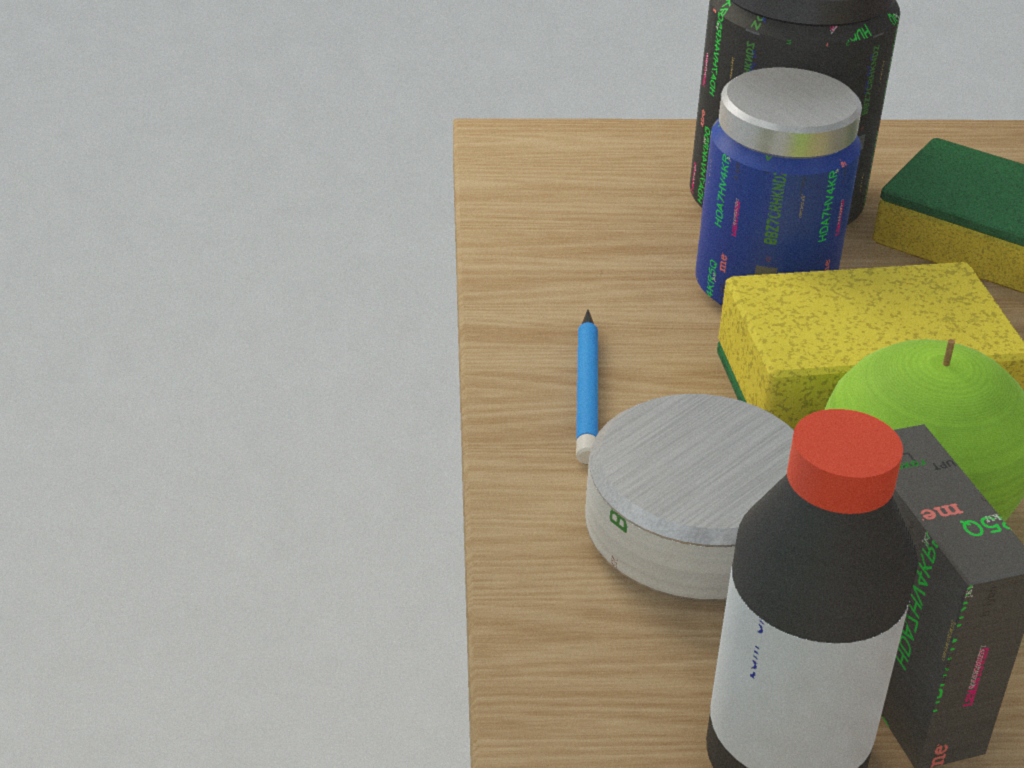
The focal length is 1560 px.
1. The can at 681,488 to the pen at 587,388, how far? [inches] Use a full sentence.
The segment joining the can at 681,488 and the pen at 587,388 has a length of 4.0 inches.
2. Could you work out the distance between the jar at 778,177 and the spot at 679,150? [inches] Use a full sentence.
distance from the jar at 778,177 to the spot at 679,150 is roughly 7.1 inches
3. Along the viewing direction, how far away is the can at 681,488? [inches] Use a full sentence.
The z-distance from the camera to the can at 681,488 is 21.9 inches.
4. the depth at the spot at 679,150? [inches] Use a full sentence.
Measured from the camera, the spot at 679,150 is 32.7 inches away.
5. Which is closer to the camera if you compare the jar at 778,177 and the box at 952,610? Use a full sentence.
Weighing the jar at 778,177 against the box at 952,610 for camera distance, the nearer is the box.
